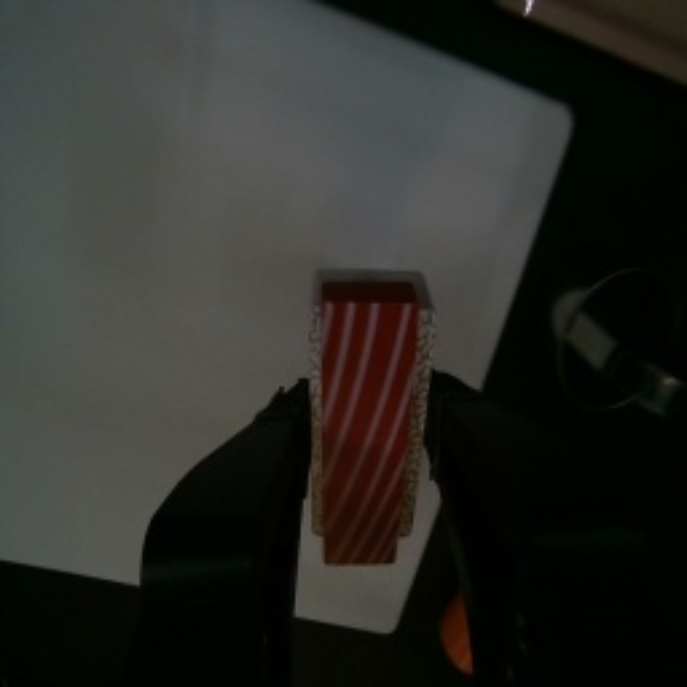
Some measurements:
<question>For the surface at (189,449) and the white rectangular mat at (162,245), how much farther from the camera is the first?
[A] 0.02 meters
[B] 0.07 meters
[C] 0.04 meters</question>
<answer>C</answer>
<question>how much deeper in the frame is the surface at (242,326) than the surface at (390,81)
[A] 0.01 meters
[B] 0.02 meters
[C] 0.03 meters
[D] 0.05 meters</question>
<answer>C</answer>
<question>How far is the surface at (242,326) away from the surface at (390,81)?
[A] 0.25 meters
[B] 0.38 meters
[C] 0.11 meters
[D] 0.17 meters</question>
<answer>C</answer>
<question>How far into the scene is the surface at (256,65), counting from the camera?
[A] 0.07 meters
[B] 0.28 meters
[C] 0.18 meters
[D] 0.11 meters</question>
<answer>C</answer>
